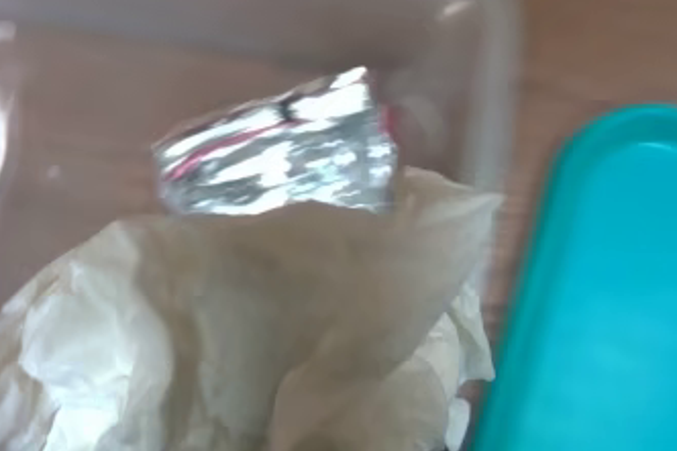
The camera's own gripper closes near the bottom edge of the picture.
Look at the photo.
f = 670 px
<question>Depth reading at the silver foil wrapper near column 298, row 145? Round it.</question>
<answer>0.28 m</answer>
<question>is the silver foil wrapper near column 298, row 145 on the gripper's right side
(yes/no)</question>
<answer>no</answer>
